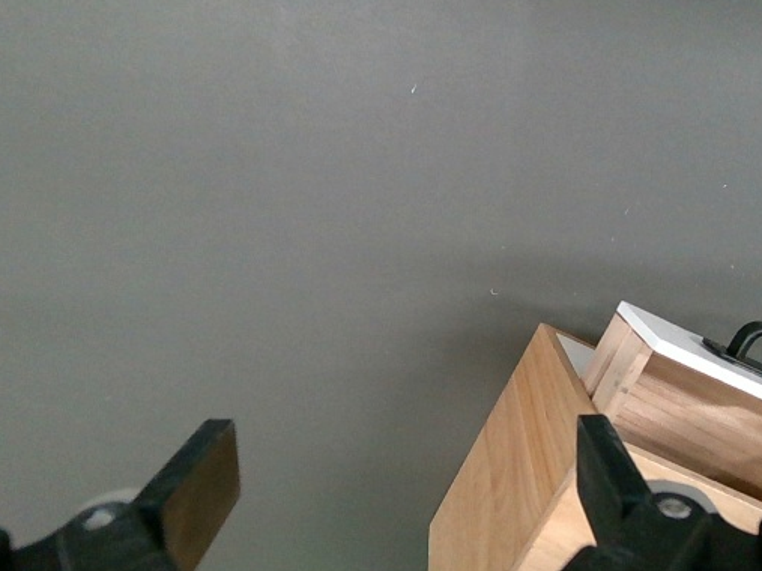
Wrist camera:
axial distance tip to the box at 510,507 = 0.266 meters
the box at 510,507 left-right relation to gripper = right
